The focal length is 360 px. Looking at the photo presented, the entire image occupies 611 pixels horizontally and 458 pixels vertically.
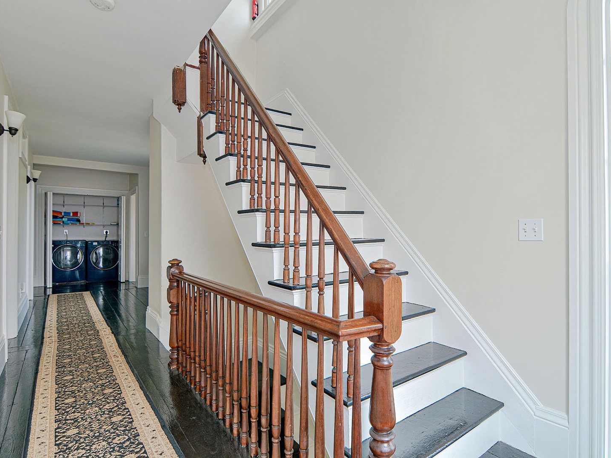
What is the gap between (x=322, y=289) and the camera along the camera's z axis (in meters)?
1.74

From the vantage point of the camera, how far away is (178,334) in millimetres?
2892

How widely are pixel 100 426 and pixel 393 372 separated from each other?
5.52 feet

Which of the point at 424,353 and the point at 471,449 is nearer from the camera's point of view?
the point at 471,449

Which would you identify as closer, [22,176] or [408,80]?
[408,80]

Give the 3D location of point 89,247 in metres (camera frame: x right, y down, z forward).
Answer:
(-4.79, 0.41, 8.26)

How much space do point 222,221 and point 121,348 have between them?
1.59m

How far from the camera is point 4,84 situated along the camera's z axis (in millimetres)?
3261

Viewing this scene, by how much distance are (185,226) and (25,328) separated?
7.21 feet

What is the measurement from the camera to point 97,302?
19.0 ft

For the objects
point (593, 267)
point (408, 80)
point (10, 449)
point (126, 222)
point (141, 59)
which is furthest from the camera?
point (126, 222)

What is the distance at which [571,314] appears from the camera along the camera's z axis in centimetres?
164

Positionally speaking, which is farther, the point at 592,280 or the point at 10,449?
the point at 10,449

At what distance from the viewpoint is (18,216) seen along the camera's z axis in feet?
14.6

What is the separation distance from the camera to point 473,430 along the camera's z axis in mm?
1682

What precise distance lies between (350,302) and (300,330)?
0.48 m

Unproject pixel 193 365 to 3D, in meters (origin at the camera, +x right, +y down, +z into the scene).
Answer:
(-0.78, 0.96, 2.58)

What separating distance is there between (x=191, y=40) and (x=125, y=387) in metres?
2.59

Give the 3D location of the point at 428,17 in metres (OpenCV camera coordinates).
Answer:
(0.82, -1.40, 2.36)

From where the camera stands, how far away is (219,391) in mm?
2135

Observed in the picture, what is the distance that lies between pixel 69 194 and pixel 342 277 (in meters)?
7.93

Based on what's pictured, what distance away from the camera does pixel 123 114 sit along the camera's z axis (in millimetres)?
4419

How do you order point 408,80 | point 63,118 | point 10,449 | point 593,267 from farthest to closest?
point 63,118 → point 408,80 → point 10,449 → point 593,267
